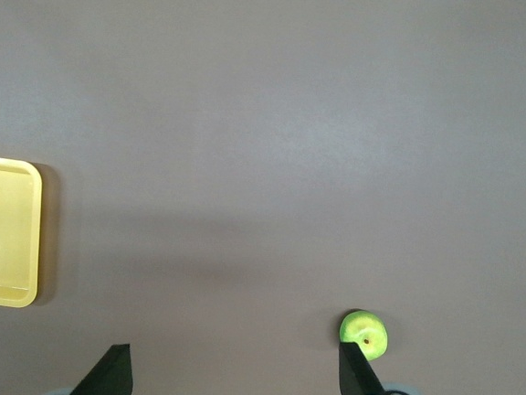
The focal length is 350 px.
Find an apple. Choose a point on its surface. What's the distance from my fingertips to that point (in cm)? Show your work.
Where the fingertips would meet: at (235, 349), depth ≈ 16.4 cm
Apple: at (362, 328), depth ≈ 59.1 cm
Forward = object depth − fingertip depth = 59.1 − 16.4 = 42.7 cm
Right of the fingertips ≈ 18.6 cm
Down from the fingertips ≈ 12.1 cm
Total distance = √(forward² + right² + down²) = √(42.7² + 18.6² + 12.1²) = 48.1 cm
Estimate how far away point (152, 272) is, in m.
0.647
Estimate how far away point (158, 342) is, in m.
0.665
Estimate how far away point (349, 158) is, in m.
0.607
